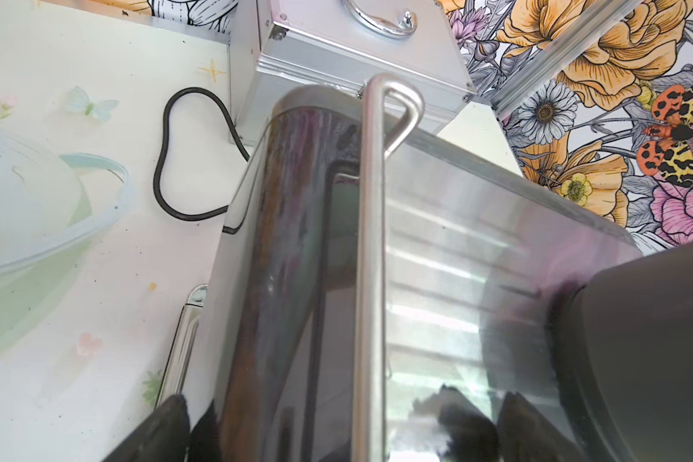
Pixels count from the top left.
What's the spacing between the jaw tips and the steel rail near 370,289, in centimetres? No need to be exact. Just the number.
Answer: 4
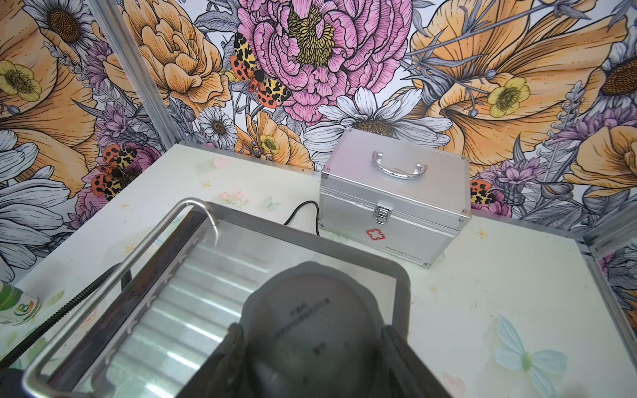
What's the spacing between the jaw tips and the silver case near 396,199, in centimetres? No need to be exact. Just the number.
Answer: 33
